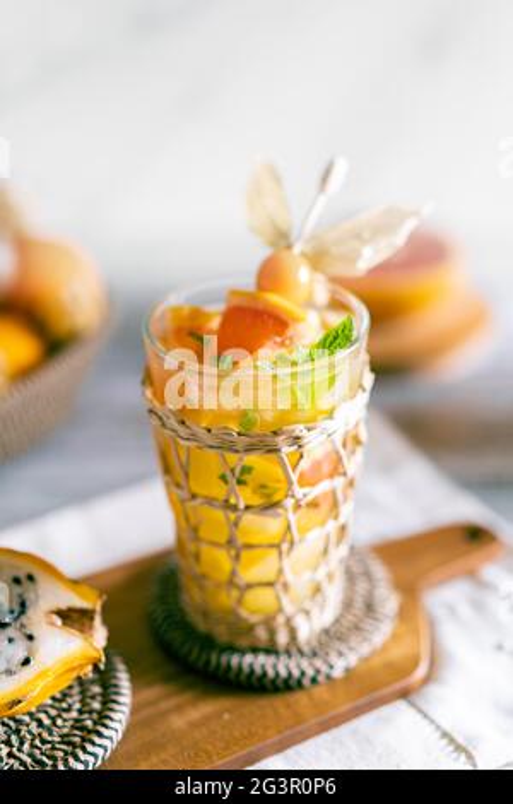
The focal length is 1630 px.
What is the depth value of the fruit cocktail in glass?
A) 40 cm
B) 95 cm
C) 62 cm
Answer: C)
how big is the woven placemat near (291, 664) lengthwise
A) 15 cm
B) 10 cm
C) 37 cm
D) 24 cm
Answer: B)
What's your best estimate of how long the fruit cocktail in glass is?
A) 16 cm
B) 34 cm
Answer: A)
how wide the woven rope net is?
A) 5 cm
B) 8 cm
Answer: B)
Quick check: width of the fruit cocktail in glass?
A) 30 cm
B) 16 cm
C) 8 cm
D) 60 cm
Answer: C)
